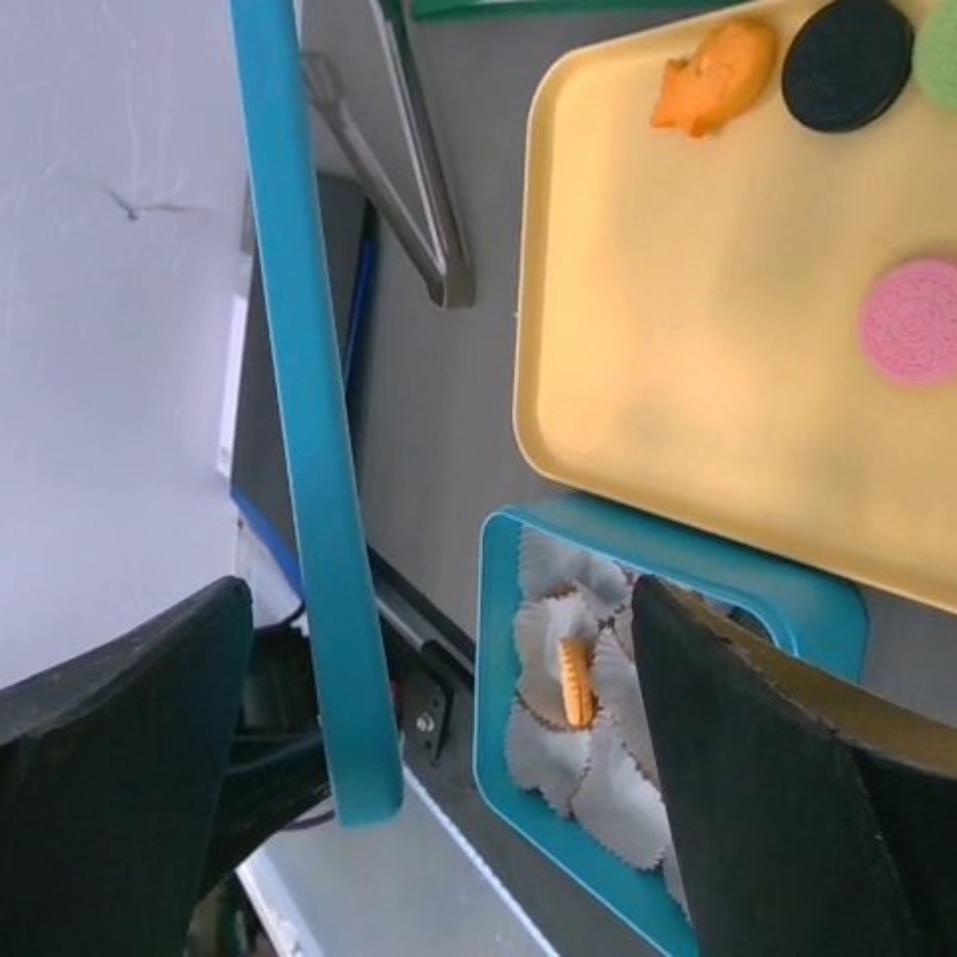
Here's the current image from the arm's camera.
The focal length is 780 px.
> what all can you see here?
a yellow tray with orange, black, green and pink cookie-like pieces, a teal container with pleated papers and an orange piece in it, metal tongs, a long teal strip and the dark gripper fingers.
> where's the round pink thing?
it's on the yellow tray.
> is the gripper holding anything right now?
doesn't look like it's gripping anything
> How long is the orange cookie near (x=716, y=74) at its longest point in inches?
Approximately 2.5 in.
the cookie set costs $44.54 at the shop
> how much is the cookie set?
$44.54
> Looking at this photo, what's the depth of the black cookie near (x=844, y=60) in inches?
Approximately 11.2 in.
